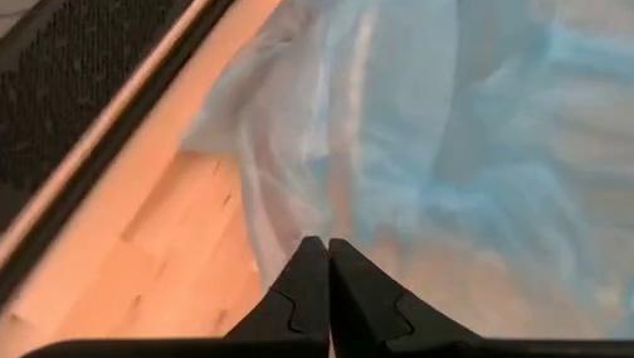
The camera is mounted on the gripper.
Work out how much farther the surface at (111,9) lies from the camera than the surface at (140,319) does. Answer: around 17.0 inches
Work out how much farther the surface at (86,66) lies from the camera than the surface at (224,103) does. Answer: around 12.7 inches
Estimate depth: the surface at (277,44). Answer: around 16.6 inches
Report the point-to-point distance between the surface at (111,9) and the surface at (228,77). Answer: around 22.1 inches
